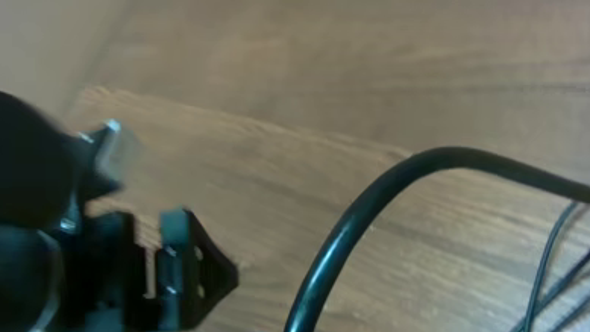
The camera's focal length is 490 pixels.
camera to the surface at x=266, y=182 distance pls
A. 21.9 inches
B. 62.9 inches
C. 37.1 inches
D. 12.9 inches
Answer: A
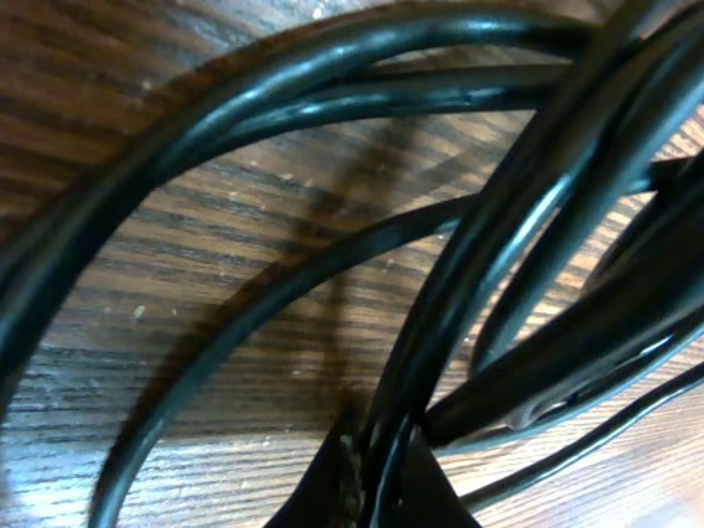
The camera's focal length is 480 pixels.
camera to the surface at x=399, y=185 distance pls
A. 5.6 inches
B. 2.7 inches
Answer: B
